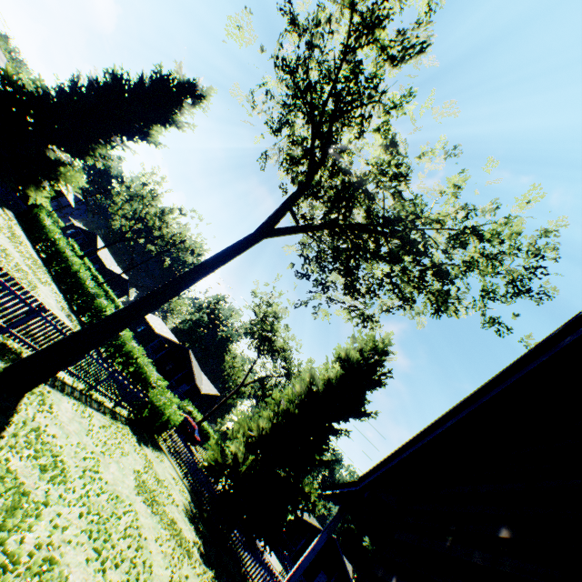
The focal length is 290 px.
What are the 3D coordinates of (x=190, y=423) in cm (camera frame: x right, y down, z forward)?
(-1034, 1362, 2995)

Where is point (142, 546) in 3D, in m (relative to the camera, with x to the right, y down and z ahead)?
(-3.88, 6.68, 7.60)

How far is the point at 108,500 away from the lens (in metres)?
7.71

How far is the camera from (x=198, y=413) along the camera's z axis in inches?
1500

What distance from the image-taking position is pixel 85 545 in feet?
18.7

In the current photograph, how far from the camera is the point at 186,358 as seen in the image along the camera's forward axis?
4638cm

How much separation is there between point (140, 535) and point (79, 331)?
5.81 meters

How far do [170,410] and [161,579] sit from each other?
1056cm

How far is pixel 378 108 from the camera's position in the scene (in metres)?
13.6

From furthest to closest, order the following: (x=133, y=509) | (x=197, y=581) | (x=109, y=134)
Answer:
(x=109, y=134) → (x=197, y=581) → (x=133, y=509)

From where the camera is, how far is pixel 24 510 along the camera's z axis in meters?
4.91

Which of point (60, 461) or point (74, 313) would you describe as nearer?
point (60, 461)

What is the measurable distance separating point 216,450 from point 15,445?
12.8m

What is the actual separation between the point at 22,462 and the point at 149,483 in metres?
7.28

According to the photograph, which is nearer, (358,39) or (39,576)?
(39,576)

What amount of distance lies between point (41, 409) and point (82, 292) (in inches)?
760

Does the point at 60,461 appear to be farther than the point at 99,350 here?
No

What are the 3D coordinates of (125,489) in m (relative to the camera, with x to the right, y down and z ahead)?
(-5.18, 6.24, 9.14)

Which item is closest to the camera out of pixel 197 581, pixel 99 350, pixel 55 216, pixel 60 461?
pixel 60 461

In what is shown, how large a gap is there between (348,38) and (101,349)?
23.3 meters

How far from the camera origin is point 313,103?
16.0m

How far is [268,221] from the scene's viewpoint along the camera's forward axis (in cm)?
1147

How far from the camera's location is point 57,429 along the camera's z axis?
306 inches
